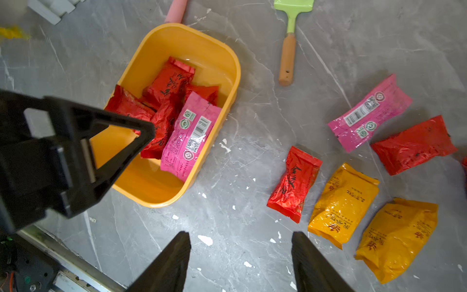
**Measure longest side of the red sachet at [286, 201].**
9.8 cm, roughly.

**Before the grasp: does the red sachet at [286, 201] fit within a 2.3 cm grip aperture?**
no

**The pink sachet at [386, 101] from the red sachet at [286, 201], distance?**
Somewhere around 20.8 cm.

